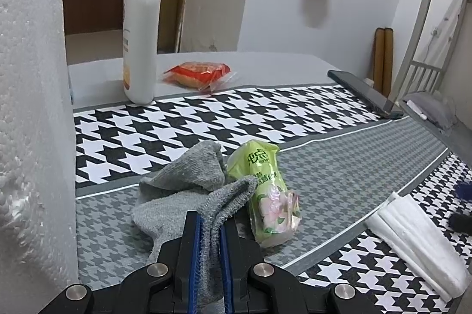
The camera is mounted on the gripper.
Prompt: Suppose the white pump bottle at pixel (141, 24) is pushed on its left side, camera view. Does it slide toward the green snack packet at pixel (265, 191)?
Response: Yes

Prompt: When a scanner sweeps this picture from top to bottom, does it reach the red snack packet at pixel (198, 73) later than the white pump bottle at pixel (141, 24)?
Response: Yes

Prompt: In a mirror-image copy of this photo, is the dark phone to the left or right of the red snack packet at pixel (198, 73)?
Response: Left

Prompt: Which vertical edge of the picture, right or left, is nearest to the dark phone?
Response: Right

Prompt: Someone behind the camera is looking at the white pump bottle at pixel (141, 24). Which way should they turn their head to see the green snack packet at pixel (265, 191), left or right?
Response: Right

